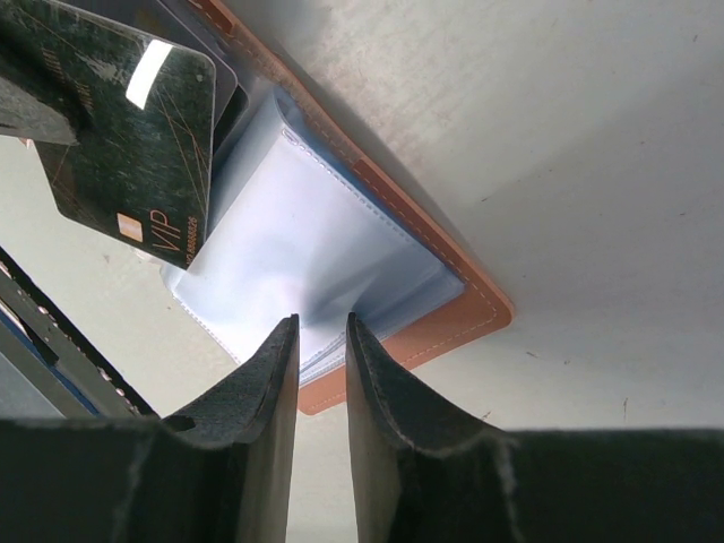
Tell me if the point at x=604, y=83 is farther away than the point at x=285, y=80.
Nope
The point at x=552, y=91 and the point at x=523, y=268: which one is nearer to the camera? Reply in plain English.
The point at x=552, y=91, it seems.
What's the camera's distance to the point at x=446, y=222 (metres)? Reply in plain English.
About 0.124 metres.
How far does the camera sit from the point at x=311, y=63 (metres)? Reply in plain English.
About 0.115 metres from the camera.
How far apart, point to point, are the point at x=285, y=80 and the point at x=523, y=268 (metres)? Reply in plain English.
I'd say 0.074 metres.
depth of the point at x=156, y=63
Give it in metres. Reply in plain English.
It's roughly 0.106 metres from the lens.
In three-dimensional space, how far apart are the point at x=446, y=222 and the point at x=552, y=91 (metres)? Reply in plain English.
My estimate is 0.039 metres.
